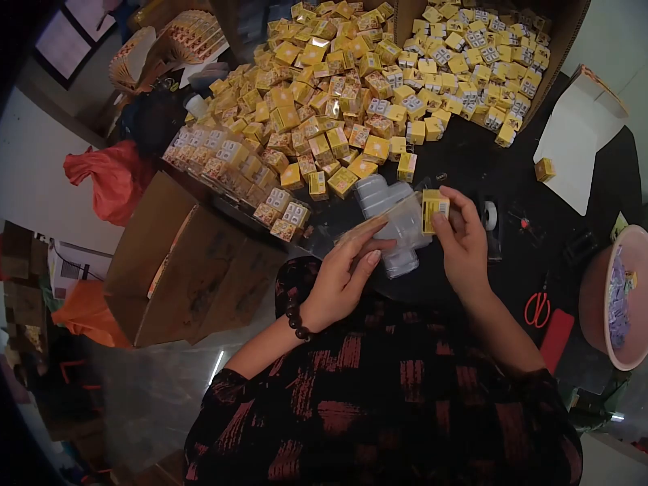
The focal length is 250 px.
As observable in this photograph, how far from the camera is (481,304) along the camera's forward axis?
0.258 m

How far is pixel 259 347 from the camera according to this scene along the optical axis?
328 millimetres

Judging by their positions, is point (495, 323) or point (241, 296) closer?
point (495, 323)

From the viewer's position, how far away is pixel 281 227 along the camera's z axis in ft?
1.646

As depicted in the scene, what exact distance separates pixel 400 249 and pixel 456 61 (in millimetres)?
463

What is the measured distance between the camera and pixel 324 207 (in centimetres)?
54.1

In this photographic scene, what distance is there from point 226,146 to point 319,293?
0.312 m

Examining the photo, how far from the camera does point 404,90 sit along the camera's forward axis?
1.507ft

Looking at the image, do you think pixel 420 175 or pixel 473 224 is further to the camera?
pixel 420 175

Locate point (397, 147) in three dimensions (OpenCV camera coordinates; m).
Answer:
(0.151, -0.205, 0.485)

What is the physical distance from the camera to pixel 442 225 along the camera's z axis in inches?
11.02

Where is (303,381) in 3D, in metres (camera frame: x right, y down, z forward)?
(-0.027, 0.151, 0.243)

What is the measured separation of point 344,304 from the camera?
292mm

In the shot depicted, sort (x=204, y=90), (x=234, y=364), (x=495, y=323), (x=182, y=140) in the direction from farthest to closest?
(x=204, y=90), (x=182, y=140), (x=234, y=364), (x=495, y=323)

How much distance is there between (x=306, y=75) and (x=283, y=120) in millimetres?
128

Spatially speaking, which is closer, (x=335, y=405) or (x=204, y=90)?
(x=335, y=405)

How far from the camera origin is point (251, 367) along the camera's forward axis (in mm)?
316

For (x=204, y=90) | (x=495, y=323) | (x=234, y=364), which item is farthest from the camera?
(x=204, y=90)

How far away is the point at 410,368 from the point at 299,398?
12.4 cm

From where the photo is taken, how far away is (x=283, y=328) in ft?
1.048

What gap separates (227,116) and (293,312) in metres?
0.535

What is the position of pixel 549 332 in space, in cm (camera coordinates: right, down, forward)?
(47.5, 19.9, 34.4)

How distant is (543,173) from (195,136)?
0.791 meters
